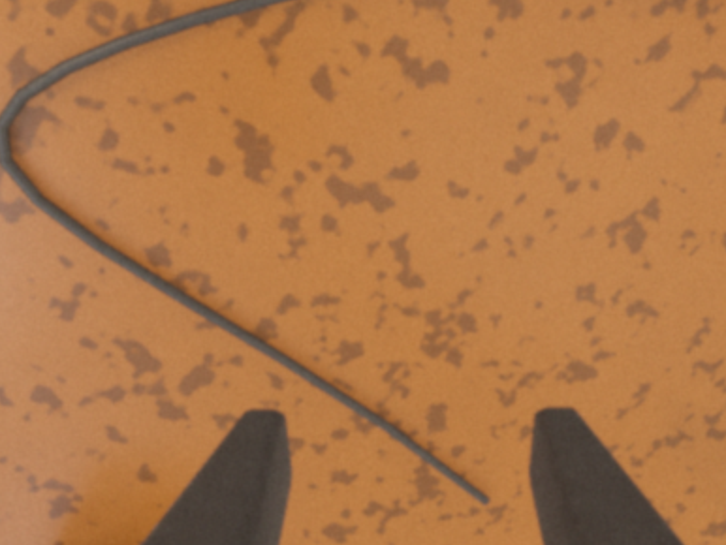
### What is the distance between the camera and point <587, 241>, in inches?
About 8.9 in

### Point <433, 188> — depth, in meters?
About 0.208 m

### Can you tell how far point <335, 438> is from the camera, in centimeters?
About 24.6 cm

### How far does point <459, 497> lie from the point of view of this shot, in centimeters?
About 26.8 cm

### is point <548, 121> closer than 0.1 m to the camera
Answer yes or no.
No

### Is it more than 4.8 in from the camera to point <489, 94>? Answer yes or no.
Yes

